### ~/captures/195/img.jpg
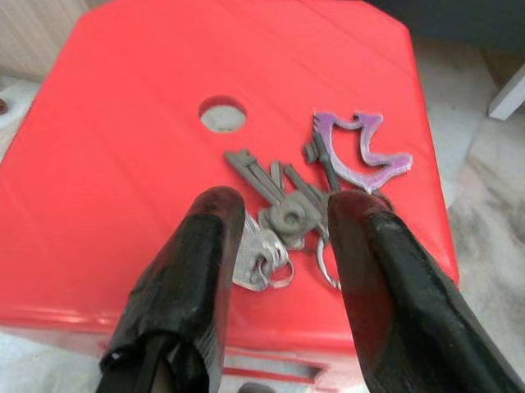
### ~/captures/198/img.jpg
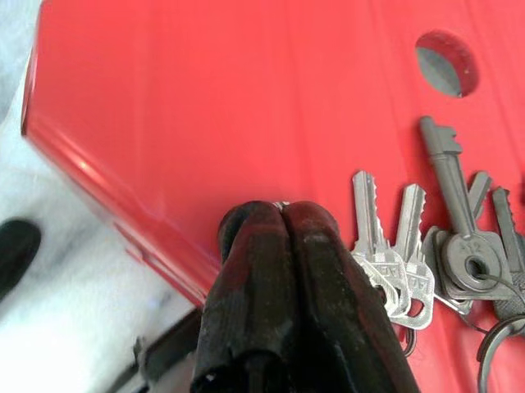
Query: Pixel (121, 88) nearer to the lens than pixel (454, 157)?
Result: Yes
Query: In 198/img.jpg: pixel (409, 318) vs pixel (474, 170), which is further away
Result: Pixel (474, 170)
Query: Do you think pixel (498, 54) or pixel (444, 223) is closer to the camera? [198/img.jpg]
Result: Pixel (444, 223)
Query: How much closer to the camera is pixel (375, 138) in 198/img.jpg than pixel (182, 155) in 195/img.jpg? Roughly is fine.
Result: 5 cm
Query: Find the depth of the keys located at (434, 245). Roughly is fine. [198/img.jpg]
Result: 12 cm
